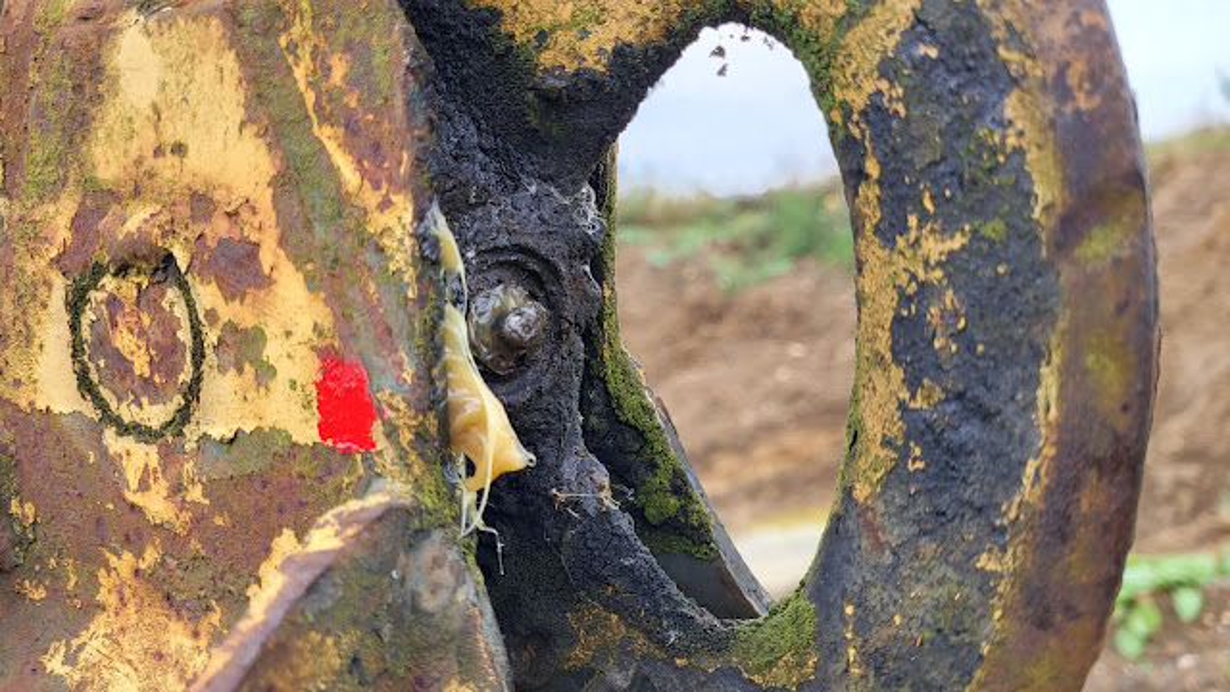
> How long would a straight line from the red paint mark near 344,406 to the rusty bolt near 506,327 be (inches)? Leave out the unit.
2.0
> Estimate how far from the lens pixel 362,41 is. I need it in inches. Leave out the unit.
16.4
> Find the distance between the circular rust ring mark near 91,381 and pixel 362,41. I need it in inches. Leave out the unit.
4.6
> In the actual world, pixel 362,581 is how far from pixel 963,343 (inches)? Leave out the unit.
5.2
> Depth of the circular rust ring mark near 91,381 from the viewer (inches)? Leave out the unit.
18.6
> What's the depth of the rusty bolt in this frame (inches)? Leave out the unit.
17.8
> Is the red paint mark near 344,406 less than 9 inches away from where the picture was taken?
No.
